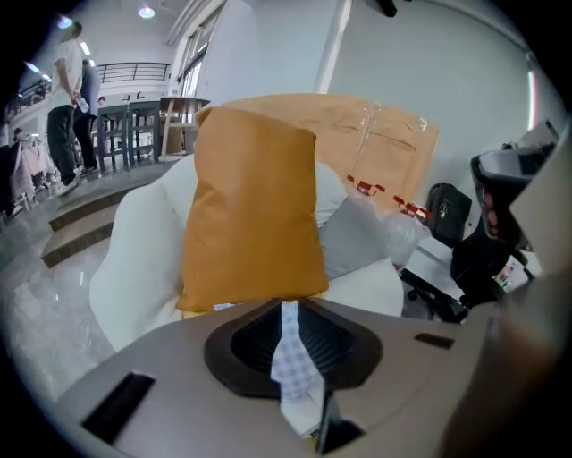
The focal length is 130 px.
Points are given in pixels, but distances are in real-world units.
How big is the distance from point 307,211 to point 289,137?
0.19 m

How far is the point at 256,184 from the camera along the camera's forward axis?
0.26m

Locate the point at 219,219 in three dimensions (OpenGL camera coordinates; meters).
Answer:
(-0.126, 0.019, -0.234)

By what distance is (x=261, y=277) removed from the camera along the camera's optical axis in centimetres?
25.8

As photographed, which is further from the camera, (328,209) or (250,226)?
(328,209)

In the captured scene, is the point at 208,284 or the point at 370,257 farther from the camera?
the point at 370,257

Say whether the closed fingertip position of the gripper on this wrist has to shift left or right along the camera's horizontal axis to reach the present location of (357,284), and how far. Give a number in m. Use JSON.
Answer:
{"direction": "right", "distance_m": 0.212}

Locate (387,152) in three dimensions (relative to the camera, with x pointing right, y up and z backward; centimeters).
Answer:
(59.6, 46.2, -63.1)

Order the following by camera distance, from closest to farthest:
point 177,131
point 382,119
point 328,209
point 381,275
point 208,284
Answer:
point 208,284 < point 381,275 < point 328,209 < point 382,119 < point 177,131

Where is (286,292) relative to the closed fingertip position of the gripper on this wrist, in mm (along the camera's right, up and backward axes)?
(-10, -91, -181)

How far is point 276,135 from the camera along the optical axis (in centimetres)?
28.6

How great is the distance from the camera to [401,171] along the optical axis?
2.037 feet

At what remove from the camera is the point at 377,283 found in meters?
0.36

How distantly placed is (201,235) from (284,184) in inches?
7.80

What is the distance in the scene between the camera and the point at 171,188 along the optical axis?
1.024 ft

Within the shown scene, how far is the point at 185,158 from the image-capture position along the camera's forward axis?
350 millimetres

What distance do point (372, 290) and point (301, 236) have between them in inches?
11.20

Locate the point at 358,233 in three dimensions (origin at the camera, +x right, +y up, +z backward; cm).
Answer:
(24.7, -1.1, -43.6)

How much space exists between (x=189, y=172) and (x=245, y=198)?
26.0 cm

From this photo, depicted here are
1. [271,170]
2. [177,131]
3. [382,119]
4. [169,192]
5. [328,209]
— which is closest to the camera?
[271,170]

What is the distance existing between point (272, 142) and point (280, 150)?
0.03 metres

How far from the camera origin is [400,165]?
2.011ft

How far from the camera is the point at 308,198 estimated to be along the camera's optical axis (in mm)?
320

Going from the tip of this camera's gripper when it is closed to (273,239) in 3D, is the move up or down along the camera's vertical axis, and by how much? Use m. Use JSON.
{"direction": "up", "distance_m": 0.035}

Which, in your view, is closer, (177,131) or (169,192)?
(169,192)

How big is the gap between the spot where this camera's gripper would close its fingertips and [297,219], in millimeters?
198

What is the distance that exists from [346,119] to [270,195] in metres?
0.86
